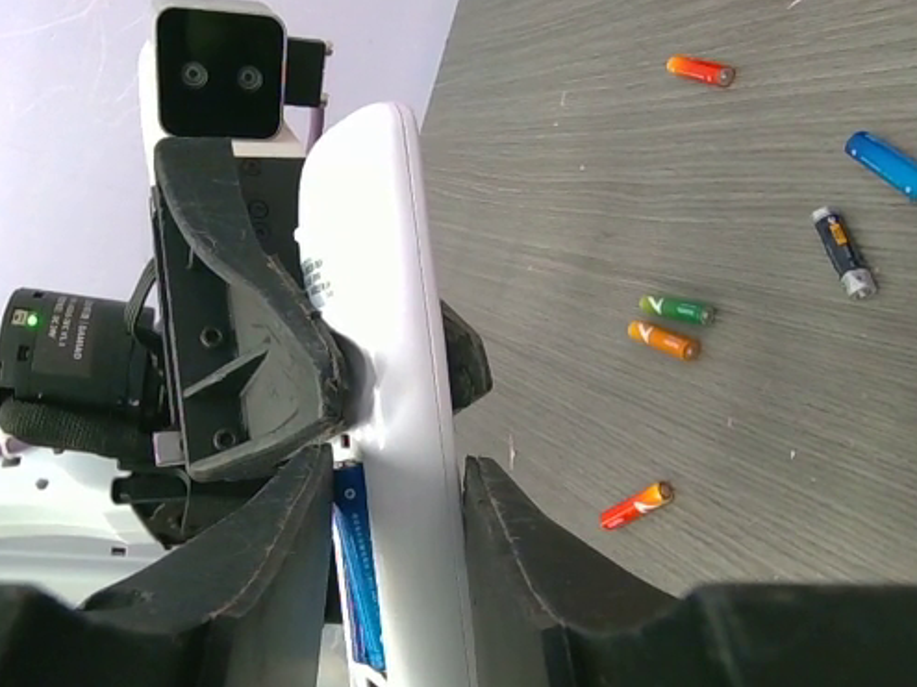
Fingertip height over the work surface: 20 centimetres
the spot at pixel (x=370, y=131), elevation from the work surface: 22 centimetres
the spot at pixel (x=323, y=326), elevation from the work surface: 22 centimetres
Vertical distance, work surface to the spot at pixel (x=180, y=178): 25 centimetres
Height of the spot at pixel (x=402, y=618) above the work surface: 20 centimetres
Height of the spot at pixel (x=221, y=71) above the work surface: 24 centimetres
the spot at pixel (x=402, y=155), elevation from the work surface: 21 centimetres
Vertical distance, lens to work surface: 27 centimetres
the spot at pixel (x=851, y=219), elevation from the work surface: 0 centimetres
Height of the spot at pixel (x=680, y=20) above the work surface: 0 centimetres
